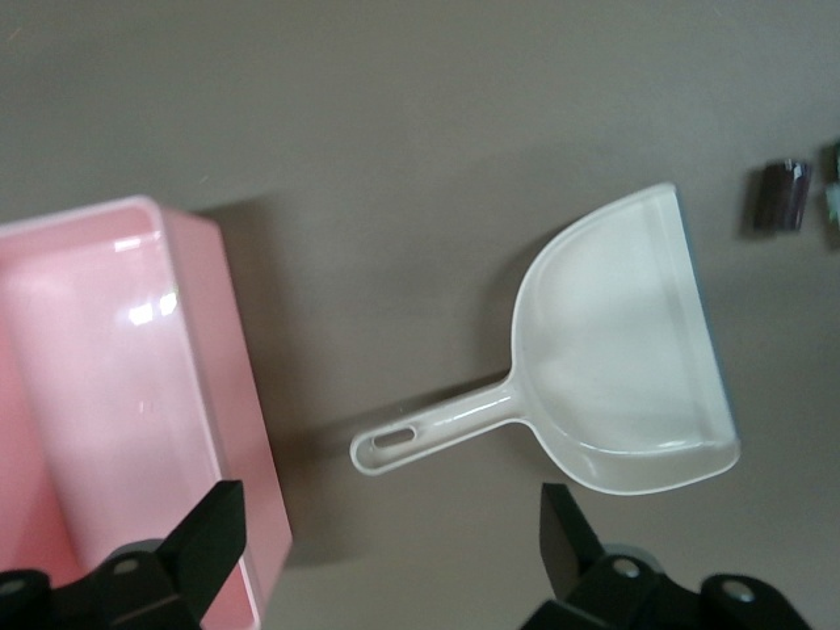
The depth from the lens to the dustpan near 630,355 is 16.5 inches.
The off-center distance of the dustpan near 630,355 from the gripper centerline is 7.1 inches right.
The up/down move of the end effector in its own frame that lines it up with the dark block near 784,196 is 5.5 inches up.
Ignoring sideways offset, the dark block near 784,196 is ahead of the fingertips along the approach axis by 9.6 inches.
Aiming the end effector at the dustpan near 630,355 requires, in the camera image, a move up.
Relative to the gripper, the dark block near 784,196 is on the right.
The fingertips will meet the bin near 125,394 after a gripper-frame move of 10.3 inches left, 1.2 inches down and 11.5 inches forward.
